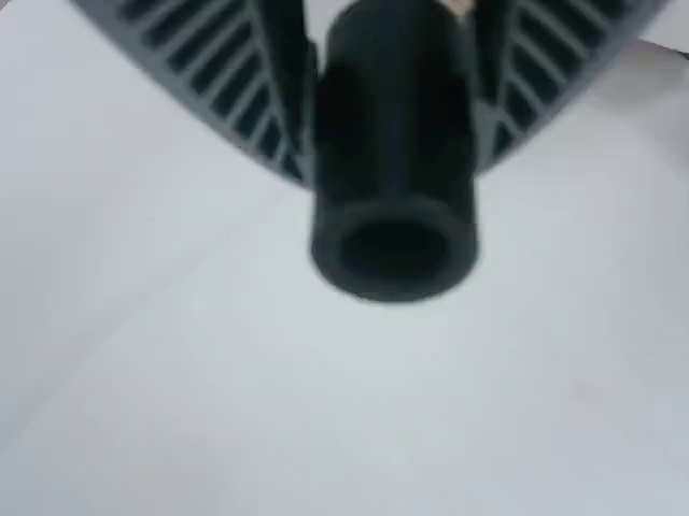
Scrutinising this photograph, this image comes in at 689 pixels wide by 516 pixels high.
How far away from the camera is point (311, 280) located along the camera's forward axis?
0.810 feet
